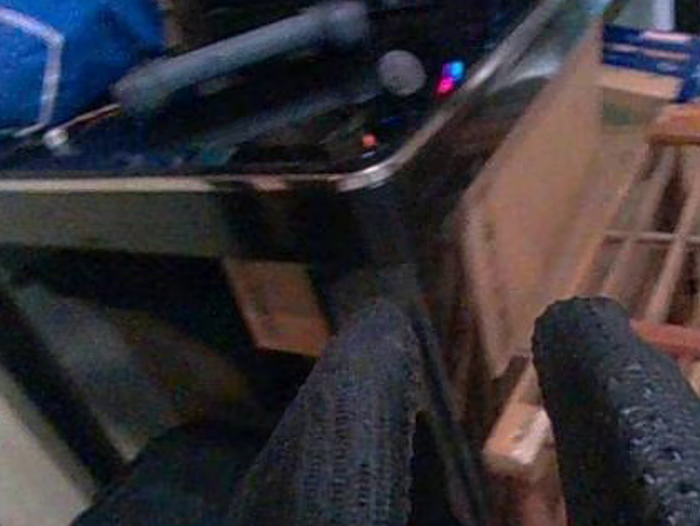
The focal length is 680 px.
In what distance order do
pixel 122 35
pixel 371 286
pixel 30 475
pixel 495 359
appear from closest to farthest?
pixel 371 286
pixel 495 359
pixel 122 35
pixel 30 475

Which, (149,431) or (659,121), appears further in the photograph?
(149,431)

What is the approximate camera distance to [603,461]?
0.220 ft

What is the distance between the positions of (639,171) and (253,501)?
2.327ft

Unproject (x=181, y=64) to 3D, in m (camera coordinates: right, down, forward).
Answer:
(-0.121, -0.144, 0.511)

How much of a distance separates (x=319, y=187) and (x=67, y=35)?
32.9 cm

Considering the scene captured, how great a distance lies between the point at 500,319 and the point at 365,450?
1.544ft

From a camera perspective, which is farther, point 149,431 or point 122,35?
point 149,431

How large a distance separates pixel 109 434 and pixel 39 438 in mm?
92

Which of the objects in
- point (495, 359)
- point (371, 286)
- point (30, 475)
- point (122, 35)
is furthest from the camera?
point (30, 475)

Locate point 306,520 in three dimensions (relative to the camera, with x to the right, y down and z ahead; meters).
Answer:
(-0.004, 0.023, 0.061)

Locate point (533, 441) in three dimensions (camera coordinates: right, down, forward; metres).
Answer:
(0.118, 0.115, 0.428)

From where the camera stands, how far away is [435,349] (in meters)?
0.422

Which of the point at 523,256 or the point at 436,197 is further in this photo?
the point at 523,256

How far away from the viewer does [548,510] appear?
48.8 cm

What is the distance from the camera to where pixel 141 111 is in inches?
20.28

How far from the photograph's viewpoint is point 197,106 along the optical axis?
0.535m

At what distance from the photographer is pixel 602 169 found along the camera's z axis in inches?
31.35

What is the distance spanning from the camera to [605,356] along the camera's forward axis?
0.075 metres

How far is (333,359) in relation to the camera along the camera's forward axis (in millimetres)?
82

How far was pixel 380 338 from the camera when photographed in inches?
3.40

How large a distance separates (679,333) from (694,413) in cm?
45.2

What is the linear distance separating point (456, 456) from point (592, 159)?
1.485ft
